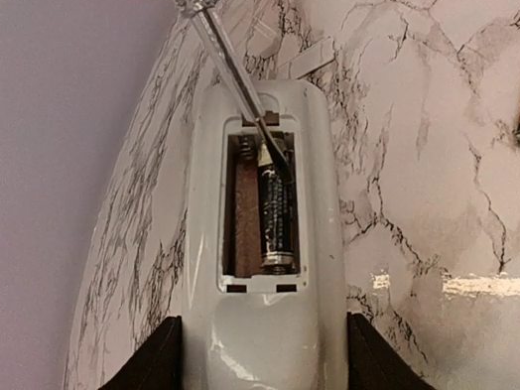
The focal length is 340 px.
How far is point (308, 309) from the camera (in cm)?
8.3
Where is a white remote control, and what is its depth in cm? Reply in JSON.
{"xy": [264, 321], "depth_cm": 8.1}
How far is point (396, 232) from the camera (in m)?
0.133
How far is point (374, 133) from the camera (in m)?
0.163
